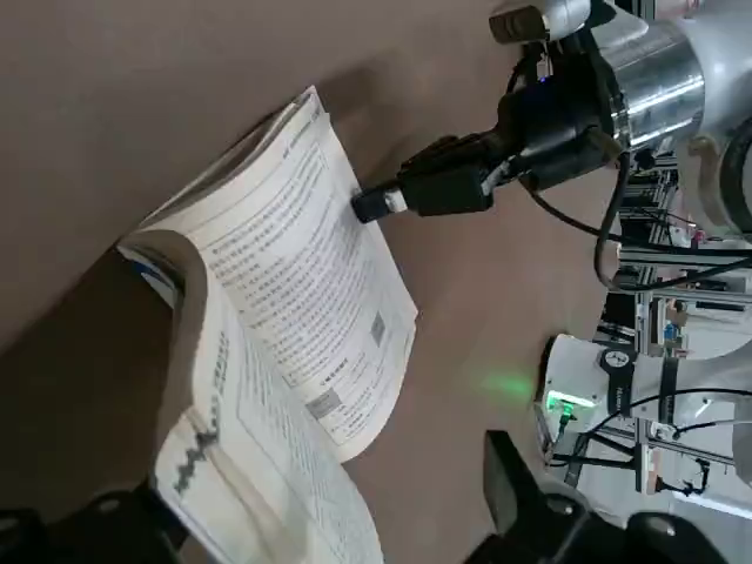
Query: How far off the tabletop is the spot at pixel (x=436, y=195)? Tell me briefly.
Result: Its height is 7.9 cm.
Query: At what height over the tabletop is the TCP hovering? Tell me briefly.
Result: I'd estimate 14.7 cm.
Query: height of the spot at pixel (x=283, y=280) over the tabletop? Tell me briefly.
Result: It's 3.0 cm up.
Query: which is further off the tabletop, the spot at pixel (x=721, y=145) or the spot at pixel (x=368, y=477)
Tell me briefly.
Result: It's the spot at pixel (x=721, y=145).
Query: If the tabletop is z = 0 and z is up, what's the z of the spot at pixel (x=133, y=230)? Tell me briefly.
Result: It's 0.0 cm up.
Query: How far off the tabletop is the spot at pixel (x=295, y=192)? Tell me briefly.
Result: It's 2.9 cm up.
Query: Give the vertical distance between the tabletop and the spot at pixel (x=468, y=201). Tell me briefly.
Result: Its height is 10.2 cm.
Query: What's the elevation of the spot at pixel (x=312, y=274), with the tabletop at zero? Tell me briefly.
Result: It's 3.1 cm up.
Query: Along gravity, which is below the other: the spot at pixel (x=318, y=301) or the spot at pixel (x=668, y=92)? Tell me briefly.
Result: It's the spot at pixel (x=318, y=301).
